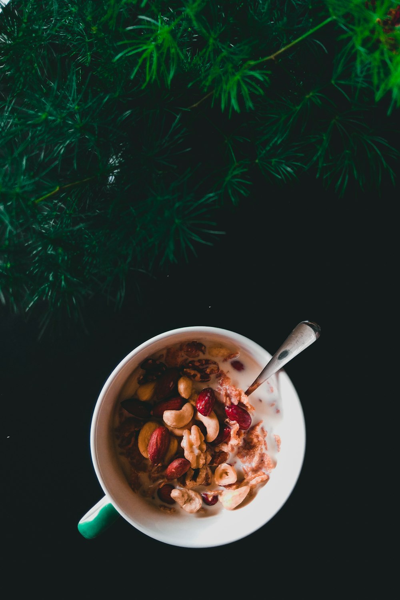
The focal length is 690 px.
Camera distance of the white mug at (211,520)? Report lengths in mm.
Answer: 387
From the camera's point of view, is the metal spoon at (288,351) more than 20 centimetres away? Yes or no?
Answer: Yes
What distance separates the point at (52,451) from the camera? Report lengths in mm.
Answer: 408
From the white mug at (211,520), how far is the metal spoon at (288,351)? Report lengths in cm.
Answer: 10.8
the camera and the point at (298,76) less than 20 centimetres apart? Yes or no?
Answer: No
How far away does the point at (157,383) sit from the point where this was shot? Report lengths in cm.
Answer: 38.6
